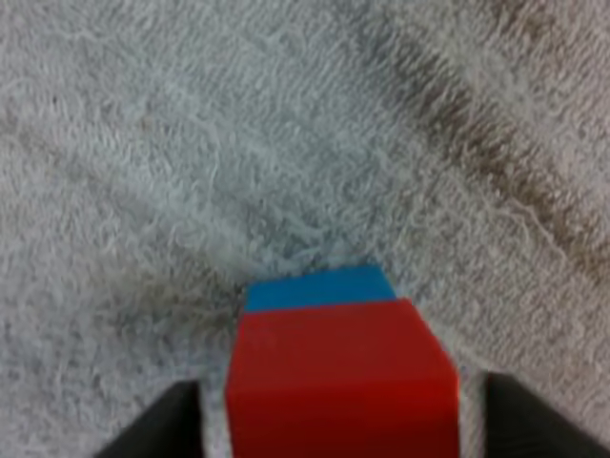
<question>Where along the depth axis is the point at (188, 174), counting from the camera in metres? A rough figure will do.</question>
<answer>0.15</answer>
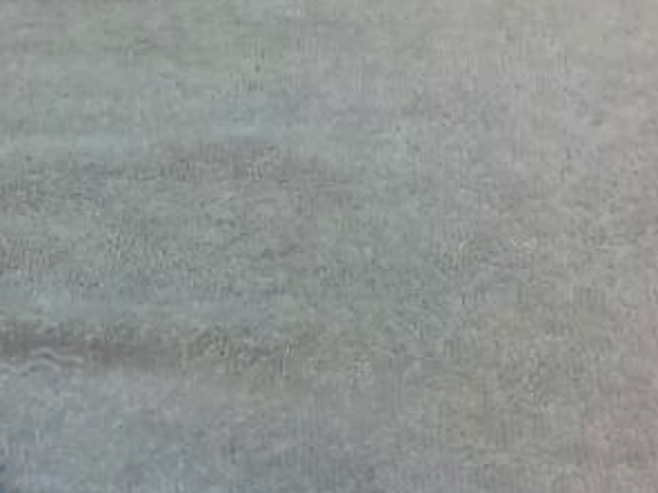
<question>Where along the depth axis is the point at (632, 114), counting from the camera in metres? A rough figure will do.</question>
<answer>0.45</answer>
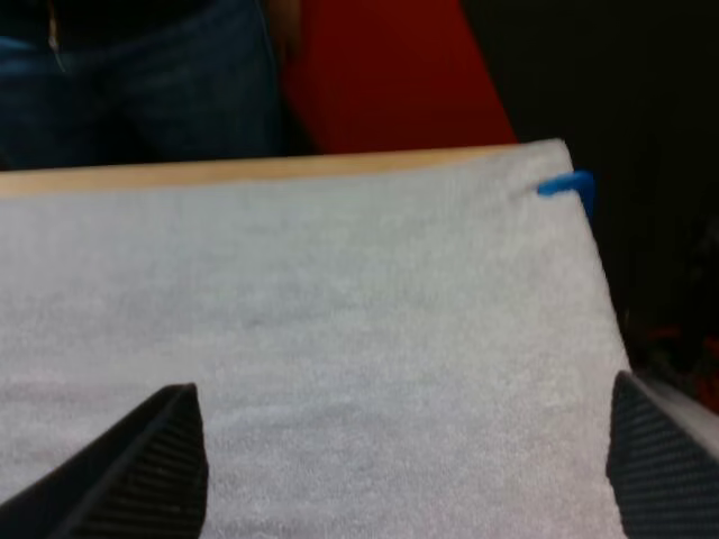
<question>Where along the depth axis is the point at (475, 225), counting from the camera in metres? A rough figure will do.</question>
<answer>0.60</answer>
